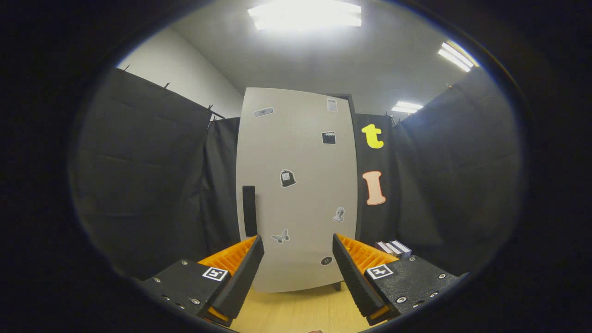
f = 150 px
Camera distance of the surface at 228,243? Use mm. 933 millimetres, roughly.
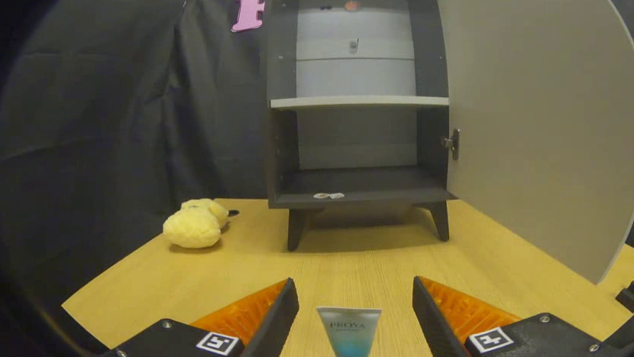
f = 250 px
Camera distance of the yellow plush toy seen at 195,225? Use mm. 475 millimetres, roughly.
